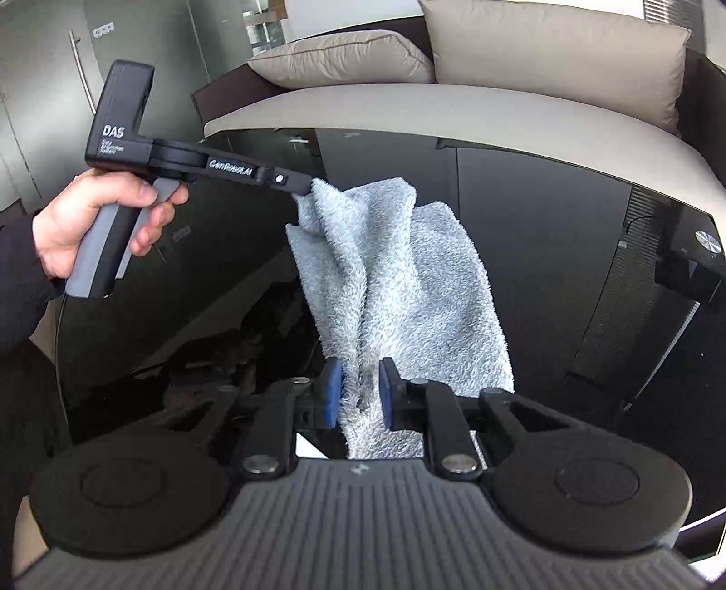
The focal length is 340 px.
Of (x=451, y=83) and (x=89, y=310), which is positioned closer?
(x=89, y=310)

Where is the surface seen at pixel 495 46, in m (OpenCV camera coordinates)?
(0.442, -0.801, 0.832)

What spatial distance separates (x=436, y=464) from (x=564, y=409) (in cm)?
14.2

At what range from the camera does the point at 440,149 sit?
44.3 cm

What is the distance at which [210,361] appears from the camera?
0.773 ft

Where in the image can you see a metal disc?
[708, 241]

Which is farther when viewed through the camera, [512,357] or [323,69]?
[323,69]

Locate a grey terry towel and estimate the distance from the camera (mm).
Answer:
(399, 282), 221 mm

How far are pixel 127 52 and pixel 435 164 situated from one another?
242.1 centimetres

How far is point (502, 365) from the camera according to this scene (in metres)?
0.170

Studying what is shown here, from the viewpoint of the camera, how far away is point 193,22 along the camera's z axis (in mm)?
1652

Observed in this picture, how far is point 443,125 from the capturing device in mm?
620

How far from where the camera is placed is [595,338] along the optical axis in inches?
7.08

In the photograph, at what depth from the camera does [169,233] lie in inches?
17.05

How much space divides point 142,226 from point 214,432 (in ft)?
0.739

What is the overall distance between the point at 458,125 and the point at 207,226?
0.514 metres

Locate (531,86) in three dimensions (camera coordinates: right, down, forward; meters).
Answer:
(0.549, -0.657, 0.845)

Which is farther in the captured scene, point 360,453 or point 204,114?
point 204,114

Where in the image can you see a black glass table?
(567, 227)

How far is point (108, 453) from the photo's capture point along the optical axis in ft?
0.157
